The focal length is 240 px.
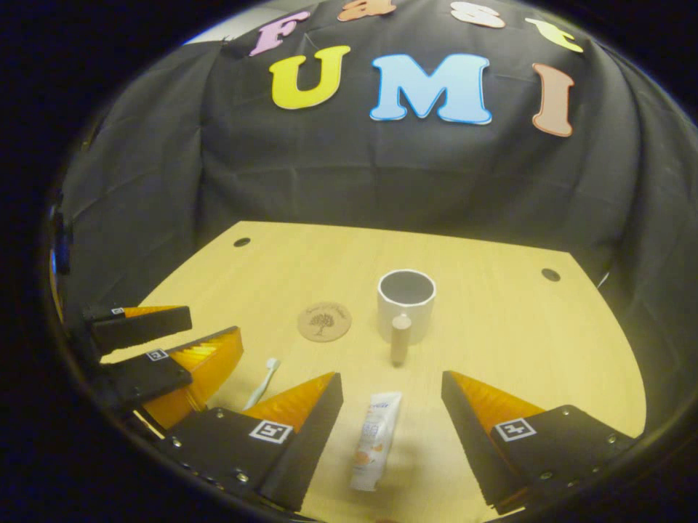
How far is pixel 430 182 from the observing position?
0.591 m

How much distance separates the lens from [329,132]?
630mm

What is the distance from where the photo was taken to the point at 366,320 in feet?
1.210

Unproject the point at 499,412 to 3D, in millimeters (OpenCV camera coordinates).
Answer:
(65, 81, 69)

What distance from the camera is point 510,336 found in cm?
28.1

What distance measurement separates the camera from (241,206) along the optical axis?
89.8 centimetres

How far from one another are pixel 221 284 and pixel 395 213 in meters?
0.534

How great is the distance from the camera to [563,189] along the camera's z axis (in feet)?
1.383

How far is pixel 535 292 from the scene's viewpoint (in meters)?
0.352

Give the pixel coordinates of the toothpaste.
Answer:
[374,439]

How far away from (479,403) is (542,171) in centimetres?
68.2

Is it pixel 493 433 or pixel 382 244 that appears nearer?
pixel 493 433

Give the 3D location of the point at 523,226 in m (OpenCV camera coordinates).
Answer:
(0.502, -0.125, 0.535)

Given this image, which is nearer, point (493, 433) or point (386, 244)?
point (493, 433)

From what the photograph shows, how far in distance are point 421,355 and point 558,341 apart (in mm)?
242

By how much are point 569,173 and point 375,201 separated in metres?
0.612

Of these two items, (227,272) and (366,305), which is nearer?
(366,305)

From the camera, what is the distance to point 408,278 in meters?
0.328
